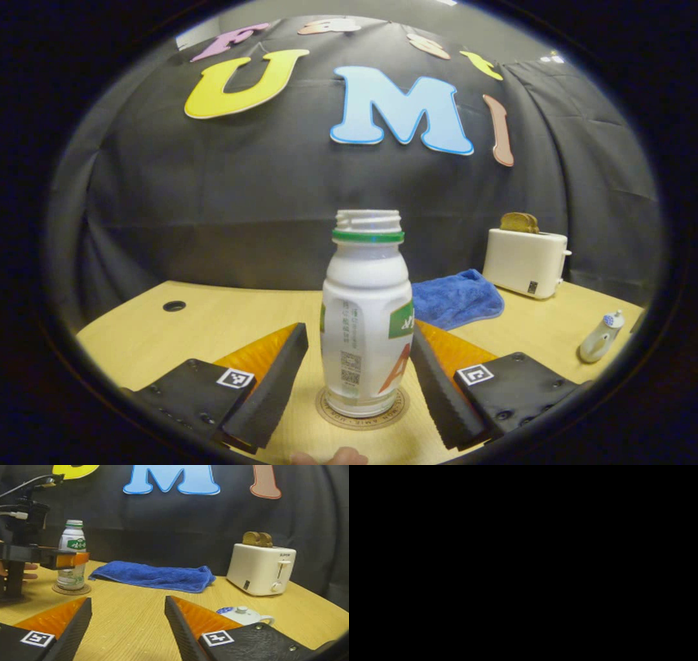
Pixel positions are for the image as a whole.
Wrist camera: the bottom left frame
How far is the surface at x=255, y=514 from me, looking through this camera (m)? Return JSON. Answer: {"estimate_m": 0.618}
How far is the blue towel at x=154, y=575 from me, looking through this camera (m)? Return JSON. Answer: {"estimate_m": 0.510}
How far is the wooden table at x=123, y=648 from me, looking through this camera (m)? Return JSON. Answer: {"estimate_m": 0.198}
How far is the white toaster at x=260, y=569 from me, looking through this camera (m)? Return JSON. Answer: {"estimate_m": 0.427}
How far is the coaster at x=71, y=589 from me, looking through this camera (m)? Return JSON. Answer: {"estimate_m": 0.345}
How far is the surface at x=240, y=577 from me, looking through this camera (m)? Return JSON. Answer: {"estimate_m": 0.543}
